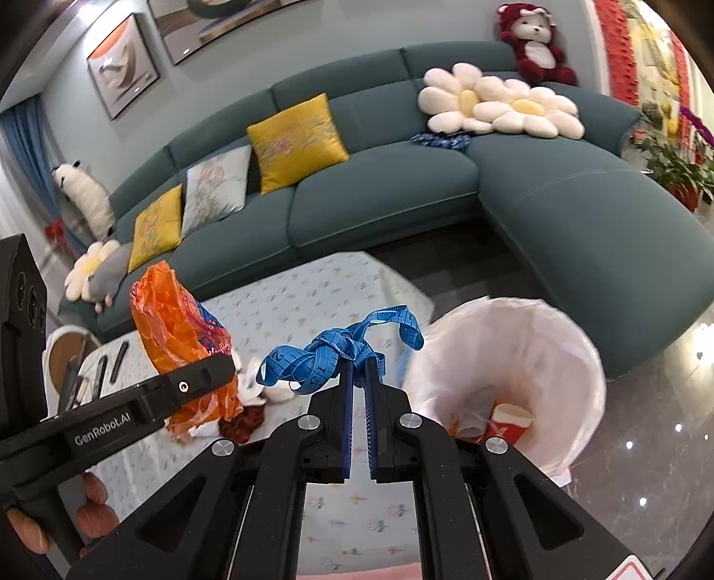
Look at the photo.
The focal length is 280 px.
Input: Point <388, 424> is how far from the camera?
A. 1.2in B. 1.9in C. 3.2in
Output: C
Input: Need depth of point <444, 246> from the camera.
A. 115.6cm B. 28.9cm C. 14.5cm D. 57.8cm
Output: A
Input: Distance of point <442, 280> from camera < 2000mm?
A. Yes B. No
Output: A
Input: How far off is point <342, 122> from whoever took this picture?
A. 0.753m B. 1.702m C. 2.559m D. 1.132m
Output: D
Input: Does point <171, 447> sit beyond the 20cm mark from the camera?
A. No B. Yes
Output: B
